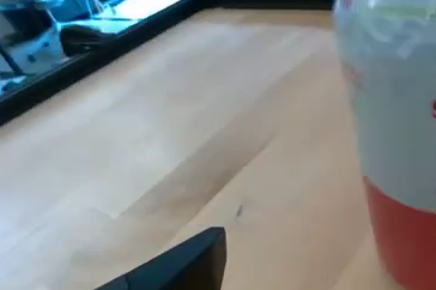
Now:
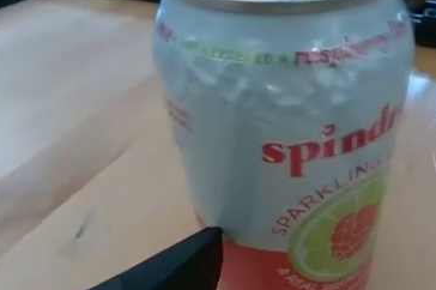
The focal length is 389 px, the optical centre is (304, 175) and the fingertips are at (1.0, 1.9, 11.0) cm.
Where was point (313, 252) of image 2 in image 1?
out of view
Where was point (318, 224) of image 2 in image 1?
out of view
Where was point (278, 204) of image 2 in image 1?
out of view
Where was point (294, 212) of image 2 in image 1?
out of view
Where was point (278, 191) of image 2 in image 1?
out of view
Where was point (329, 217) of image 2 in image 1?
out of view
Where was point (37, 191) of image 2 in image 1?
[199, 179]
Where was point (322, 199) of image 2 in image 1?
out of view
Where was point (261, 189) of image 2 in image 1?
[428, 150]
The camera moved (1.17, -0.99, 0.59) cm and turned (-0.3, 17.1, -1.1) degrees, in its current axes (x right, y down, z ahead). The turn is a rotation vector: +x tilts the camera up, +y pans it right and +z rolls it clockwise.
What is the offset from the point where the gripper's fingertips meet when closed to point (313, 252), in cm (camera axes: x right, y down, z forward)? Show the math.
In image 1: out of view, so can't triangulate
Depth ~ 11.1 cm
Right of the camera = (x - centre x) * depth / focal length = (313 - 304) * 11.1 / 389 = 0.3 cm
Down from the camera = (y - centre y) * depth / focal length = (252 - 175) * 11.1 / 389 = 2.2 cm
Offset = (right, down, depth) - fingertips = (0.3, 2.2, 11.1) - (1.0, 1.9, 11.0) = (-0.7, 0.3, 0.1) cm
Between the fingers? yes
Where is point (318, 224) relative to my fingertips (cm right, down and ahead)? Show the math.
In image 1: out of view, so can't triangulate
Depth ~ 10.4 cm
Right of the camera = (x - centre x) * depth / focal length = (318 - 304) * 10.4 / 389 = 0.4 cm
Down from the camera = (y - centre y) * depth / focal length = (224 - 175) * 10.4 / 389 = 1.3 cm
Offset = (right, down, depth) - fingertips = (0.4, 1.3, 10.4) - (1.0, 1.9, 11.0) = (-0.6, -0.6, -0.6) cm
Between the fingers? yes
